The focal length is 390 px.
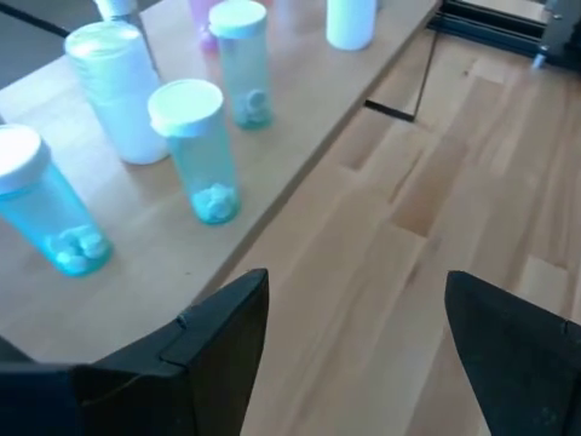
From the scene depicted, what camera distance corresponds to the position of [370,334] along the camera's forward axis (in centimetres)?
30.1

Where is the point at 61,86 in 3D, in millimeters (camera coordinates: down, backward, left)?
(-83, -262, 144)

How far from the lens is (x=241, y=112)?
223 mm

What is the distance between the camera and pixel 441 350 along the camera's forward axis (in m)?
0.290

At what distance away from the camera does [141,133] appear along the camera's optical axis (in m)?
0.194

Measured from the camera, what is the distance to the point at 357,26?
268mm

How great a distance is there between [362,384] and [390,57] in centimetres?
23.6

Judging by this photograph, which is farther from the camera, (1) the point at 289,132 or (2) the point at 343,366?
(2) the point at 343,366

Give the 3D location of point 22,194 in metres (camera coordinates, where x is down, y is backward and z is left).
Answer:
(-0.007, -0.133, 0.085)

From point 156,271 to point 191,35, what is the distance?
0.658ft

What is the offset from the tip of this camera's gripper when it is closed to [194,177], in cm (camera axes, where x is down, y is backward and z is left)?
(-3.7, -5.8, 6.0)

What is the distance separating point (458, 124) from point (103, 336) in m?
0.431

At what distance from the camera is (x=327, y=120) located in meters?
0.232

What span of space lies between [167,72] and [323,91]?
10.4 centimetres

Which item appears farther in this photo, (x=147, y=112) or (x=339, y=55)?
(x=339, y=55)

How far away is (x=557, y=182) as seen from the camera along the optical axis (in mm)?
388

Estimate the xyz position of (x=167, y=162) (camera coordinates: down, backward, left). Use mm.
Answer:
(-29, -214, 64)

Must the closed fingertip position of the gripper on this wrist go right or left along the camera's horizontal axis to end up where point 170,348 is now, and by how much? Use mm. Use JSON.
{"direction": "left", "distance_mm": 40}

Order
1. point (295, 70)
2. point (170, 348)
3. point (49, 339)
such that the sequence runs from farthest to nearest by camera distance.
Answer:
point (295, 70) > point (49, 339) > point (170, 348)

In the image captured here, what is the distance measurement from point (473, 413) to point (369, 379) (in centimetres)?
7.6

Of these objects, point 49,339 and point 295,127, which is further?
point 295,127

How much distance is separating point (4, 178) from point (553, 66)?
0.638 meters

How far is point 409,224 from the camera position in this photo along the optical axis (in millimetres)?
364

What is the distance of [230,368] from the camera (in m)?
0.075

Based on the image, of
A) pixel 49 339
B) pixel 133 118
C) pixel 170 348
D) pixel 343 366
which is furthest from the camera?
pixel 343 366

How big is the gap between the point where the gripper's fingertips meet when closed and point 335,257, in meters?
0.240

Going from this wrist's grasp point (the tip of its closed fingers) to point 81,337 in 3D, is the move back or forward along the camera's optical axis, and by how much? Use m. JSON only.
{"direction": "forward", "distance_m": 0.050}
